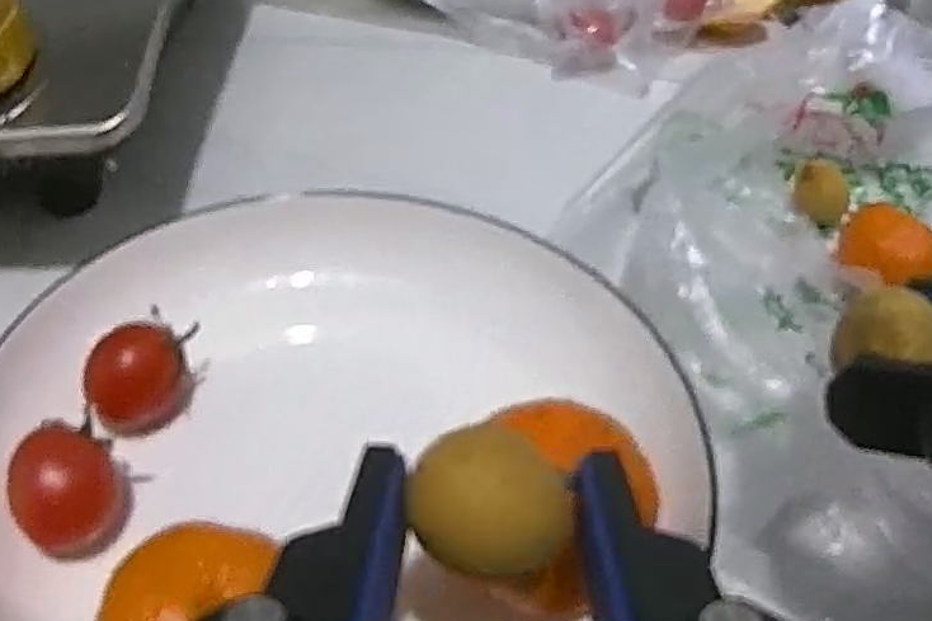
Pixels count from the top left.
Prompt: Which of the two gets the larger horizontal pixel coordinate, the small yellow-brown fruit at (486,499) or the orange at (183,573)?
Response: the small yellow-brown fruit

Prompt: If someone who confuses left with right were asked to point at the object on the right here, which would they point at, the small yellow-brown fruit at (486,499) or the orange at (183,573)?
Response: the orange

